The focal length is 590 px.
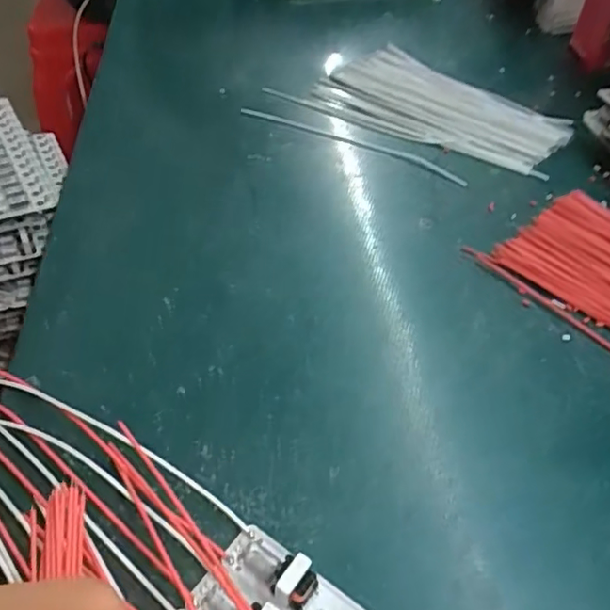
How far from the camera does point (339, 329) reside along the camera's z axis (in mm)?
234

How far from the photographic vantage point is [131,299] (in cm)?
24.9

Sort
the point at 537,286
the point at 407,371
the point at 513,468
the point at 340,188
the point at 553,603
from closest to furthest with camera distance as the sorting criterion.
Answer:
the point at 553,603 → the point at 513,468 → the point at 407,371 → the point at 537,286 → the point at 340,188

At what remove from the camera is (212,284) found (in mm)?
255

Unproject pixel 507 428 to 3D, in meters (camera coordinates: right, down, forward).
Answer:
(0.071, 0.044, 0.207)

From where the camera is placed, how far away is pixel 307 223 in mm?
280

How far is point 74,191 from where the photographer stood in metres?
0.296

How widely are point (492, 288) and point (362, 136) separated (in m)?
0.124

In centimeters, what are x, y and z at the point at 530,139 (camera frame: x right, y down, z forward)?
(12.0, -8.8, 31.3)

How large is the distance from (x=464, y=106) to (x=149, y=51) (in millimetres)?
214

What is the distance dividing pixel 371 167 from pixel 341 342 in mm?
119

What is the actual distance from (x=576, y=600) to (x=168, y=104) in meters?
0.327

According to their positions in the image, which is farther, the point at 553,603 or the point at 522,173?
the point at 522,173

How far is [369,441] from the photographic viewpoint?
0.201 m

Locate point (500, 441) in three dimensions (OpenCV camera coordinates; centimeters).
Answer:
(6.8, 4.7, 20.4)

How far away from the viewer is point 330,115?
0.341 meters

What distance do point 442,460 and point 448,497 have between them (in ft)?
0.042

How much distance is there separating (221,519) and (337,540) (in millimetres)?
36

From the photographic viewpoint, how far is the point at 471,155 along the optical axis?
31.1cm

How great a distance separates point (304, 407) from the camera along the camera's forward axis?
211mm

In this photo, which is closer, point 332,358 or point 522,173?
point 332,358

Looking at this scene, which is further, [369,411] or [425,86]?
[425,86]

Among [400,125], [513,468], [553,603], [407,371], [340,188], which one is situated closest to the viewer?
[553,603]
